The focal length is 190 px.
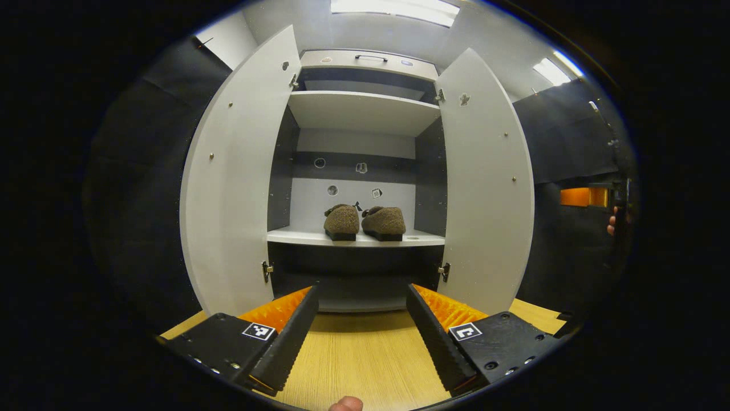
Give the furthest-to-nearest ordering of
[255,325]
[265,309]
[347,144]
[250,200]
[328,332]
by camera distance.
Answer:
[347,144], [328,332], [250,200], [265,309], [255,325]

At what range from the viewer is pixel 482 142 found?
0.298 m

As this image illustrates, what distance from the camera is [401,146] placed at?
0.742m

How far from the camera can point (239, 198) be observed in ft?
0.932

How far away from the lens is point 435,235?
0.526 meters

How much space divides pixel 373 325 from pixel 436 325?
502mm

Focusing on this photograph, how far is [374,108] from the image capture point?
51.4 cm

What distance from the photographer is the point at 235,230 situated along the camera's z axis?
0.269m

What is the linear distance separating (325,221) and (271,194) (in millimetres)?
182

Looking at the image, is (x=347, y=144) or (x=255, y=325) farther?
(x=347, y=144)

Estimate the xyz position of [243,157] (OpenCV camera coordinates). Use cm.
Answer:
(-22.8, -11.2, 28.0)

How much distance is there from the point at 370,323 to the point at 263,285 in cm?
34.6

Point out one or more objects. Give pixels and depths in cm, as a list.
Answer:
- cabinet [365, 111]: 54.1 cm

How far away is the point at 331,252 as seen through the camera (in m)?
0.650

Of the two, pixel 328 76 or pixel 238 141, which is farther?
pixel 328 76

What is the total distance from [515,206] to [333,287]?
538 millimetres

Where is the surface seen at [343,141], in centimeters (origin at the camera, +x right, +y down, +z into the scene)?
(-8.4, -32.0, 70.9)

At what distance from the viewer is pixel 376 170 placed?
2.395ft
